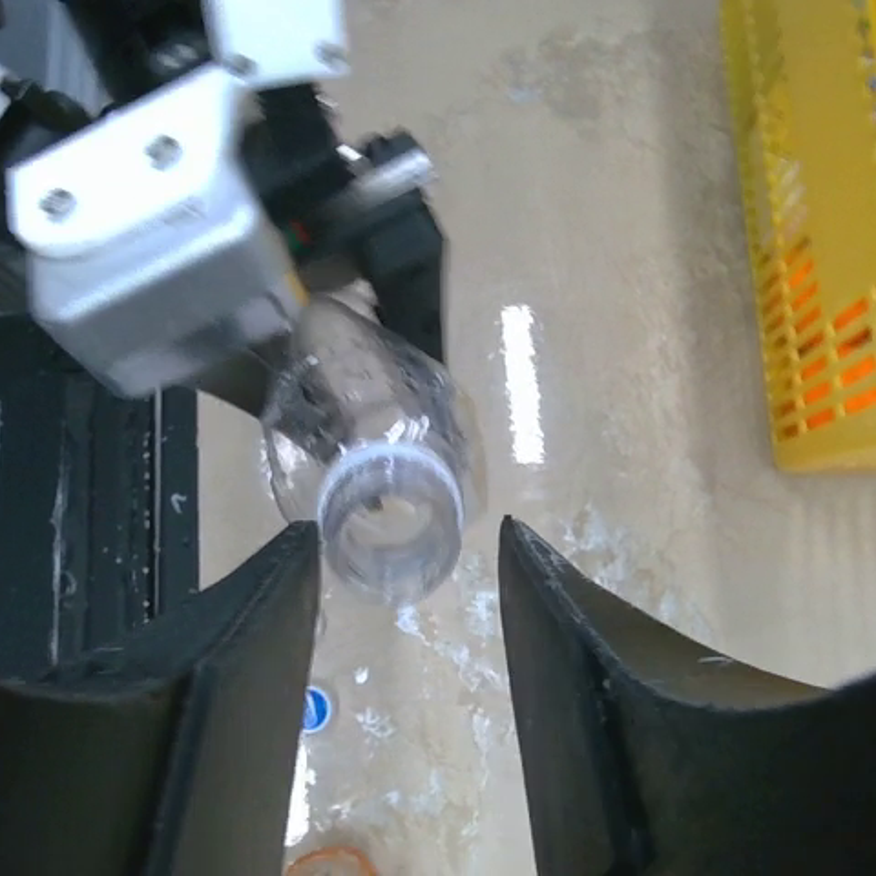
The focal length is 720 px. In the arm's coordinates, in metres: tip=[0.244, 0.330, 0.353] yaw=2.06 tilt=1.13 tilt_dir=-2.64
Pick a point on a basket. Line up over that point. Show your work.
Basket: at (858, 192)
Where the gripper would land: (407, 539)
Error right in the picture ≈ 0.214 m
Error up in the picture ≈ 0.187 m
Picture right, in the arm's axes = (cos(yaw), sin(yaw)) = (cos(2.06), sin(2.06)) = (-0.470, 0.883)
Picture up, in the arm's axes = (-sin(yaw), cos(yaw)) = (-0.883, -0.470)
Move = error right * picture right + error up * picture up = 0.214 * (-0.470, 0.883) + 0.187 * (-0.883, -0.470) = (-0.266, 0.101) m
Target = tip + move = (0.244, 0.330) + (-0.266, 0.101) = (-0.022, 0.431) m
Length of the move = sqrt((-0.266)^2 + 0.101^2) = 0.285 m
Lined up to begin with (within 0.02 m)? 0.285 >= 0.02, so no
